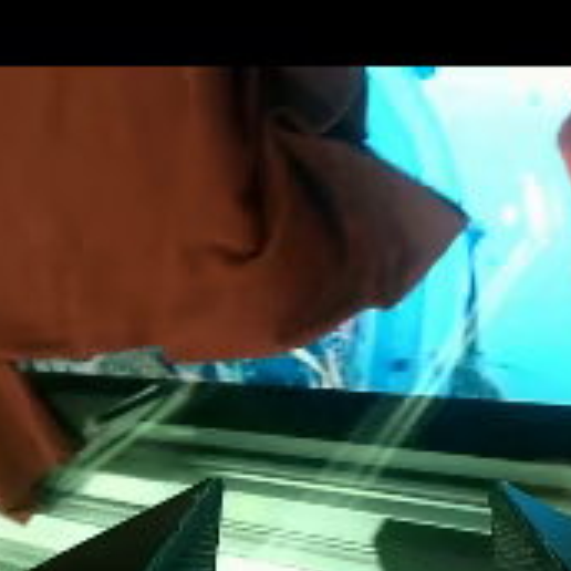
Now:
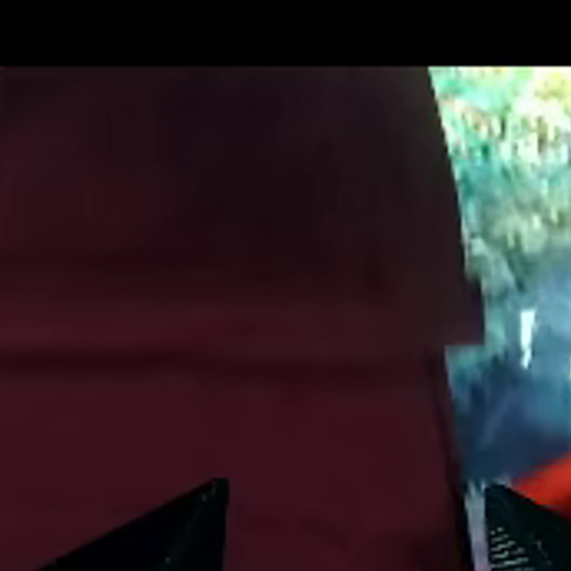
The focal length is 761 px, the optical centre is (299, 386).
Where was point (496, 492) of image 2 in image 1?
on the gripper
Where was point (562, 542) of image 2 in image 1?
on the gripper
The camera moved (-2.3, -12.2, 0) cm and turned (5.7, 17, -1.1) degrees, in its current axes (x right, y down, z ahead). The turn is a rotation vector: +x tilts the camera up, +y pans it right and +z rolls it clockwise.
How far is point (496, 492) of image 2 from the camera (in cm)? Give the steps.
Match in image 1: it moves with the camera, so can't triangulate
Estimated depth ≈ 15.6 cm
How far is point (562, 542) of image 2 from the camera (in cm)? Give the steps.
Match in image 1: it moves with the camera, so can't triangulate
Estimated depth ≈ 12.7 cm
